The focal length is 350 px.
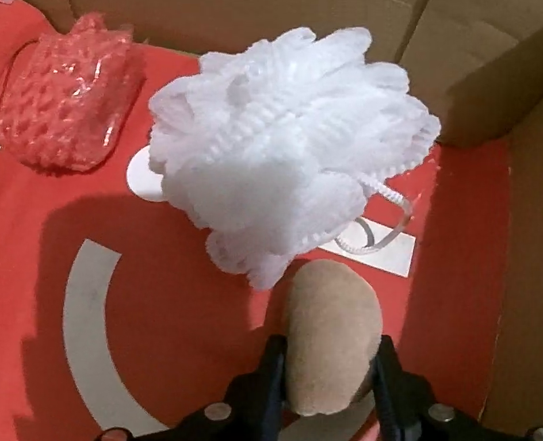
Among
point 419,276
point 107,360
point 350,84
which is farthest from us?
point 419,276

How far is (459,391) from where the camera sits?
0.334 ft

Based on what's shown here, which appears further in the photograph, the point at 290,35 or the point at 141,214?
the point at 141,214

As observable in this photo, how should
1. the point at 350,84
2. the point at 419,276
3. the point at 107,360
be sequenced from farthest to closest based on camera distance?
the point at 419,276 > the point at 107,360 > the point at 350,84

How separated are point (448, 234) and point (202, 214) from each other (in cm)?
10.9

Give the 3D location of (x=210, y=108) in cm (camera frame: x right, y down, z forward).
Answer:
(-2.0, -3.6, 11.0)

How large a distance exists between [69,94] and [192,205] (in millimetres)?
73

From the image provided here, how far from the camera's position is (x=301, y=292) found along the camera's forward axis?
0.12 metres

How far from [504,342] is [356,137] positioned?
0.09 m

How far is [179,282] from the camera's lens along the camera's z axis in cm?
13.5

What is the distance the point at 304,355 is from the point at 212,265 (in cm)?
5.9

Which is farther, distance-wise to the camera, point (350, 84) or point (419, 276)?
point (419, 276)

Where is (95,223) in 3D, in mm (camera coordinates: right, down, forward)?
(-78, 0, 143)

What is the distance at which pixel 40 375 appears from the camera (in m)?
0.11

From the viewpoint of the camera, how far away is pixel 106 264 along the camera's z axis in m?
0.14

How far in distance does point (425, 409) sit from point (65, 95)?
0.16 meters

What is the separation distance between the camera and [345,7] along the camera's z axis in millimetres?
132

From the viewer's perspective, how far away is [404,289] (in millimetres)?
141

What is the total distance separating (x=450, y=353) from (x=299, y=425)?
0.06 meters

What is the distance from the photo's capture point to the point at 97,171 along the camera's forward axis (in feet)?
0.50

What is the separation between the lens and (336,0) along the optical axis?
0.13 metres

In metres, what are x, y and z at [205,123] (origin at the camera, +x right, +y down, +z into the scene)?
(-0.022, -0.031, 0.109)
